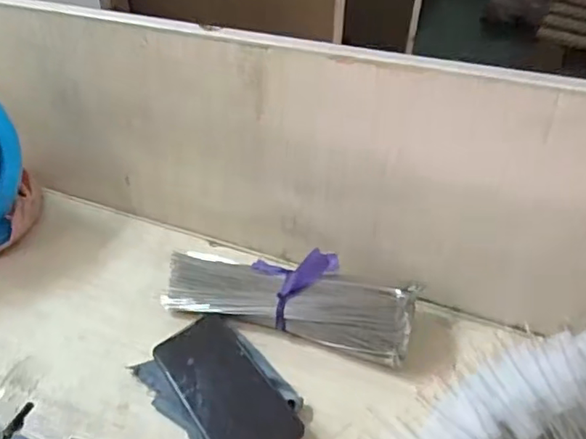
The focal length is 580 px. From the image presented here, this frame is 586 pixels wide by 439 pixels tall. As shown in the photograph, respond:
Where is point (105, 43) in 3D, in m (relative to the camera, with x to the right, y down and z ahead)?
(-0.197, -0.186, 0.592)

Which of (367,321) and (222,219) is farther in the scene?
(222,219)

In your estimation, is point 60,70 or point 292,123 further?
point 60,70

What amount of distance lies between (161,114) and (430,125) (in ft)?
0.97

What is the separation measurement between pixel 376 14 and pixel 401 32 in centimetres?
13.1

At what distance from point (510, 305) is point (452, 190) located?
0.13 metres

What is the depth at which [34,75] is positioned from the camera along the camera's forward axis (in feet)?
2.23

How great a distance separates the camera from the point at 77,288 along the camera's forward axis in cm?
64.9

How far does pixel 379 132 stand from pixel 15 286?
0.45 m

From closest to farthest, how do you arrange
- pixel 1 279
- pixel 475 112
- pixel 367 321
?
pixel 475 112
pixel 367 321
pixel 1 279

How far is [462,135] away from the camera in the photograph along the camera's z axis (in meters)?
0.52

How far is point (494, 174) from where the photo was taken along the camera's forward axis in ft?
1.74

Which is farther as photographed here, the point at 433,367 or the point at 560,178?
the point at 433,367

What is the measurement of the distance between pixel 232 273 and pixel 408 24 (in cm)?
205.9

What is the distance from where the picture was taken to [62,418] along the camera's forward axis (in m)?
0.54

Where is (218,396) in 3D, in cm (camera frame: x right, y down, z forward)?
(-6.9, 16.5, 53.5)

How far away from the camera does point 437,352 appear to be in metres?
0.59

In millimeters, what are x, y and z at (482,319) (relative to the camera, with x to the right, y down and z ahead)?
(196, 104, 619)

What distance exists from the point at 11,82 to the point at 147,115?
0.20 metres

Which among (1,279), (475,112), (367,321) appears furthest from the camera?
(1,279)

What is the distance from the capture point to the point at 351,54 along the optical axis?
514mm

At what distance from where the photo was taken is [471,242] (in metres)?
0.58

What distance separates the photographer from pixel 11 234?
691 millimetres
